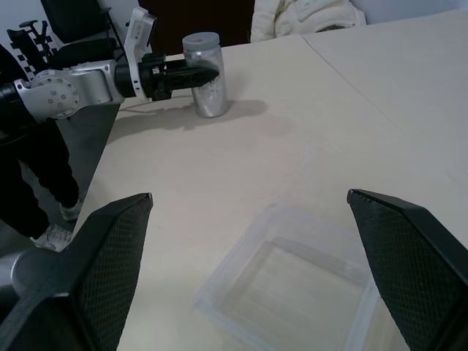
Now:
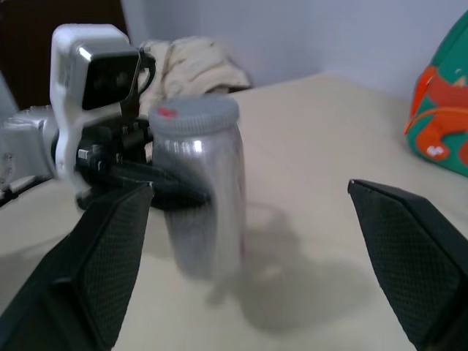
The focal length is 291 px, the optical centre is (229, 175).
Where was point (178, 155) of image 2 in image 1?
moved
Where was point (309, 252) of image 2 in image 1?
[355, 169]
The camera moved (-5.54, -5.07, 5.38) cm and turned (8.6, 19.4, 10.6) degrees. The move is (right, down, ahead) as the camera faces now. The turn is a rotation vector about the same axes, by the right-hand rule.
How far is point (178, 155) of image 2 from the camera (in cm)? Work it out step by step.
Match in image 1: it moved, so can't triangulate
Depth by eye ≈ 15.9 cm
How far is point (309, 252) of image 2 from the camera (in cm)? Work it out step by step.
Match in image 1: (355, 169)
Lens distortion: small
Corrected for the turn = (355, 169) rotated by (-8.6, -19.4, -10.6) degrees = (251, 199)
Disparity in x = 251 - 309 = -58 px
Pixels from centre = 251 - 229 = 22 px
Depth = (focal length * move right - pixels from centre * move ahead) / disparity = (291 * (-5.54) - 22 * 5.38) / (-58) = (-1612.14 - 118.36) / (-58) = -1730.5 / (-58) = 29.8 cm
